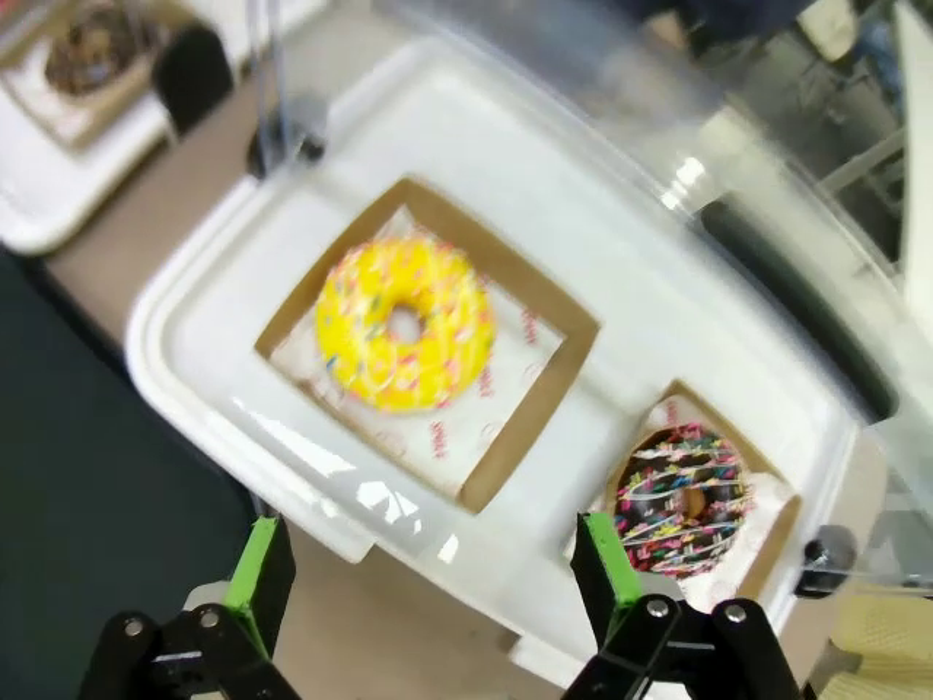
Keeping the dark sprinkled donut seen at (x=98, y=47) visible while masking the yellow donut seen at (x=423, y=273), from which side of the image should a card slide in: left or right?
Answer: right
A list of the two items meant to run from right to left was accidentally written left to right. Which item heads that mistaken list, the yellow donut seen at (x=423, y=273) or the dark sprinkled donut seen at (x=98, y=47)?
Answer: the dark sprinkled donut
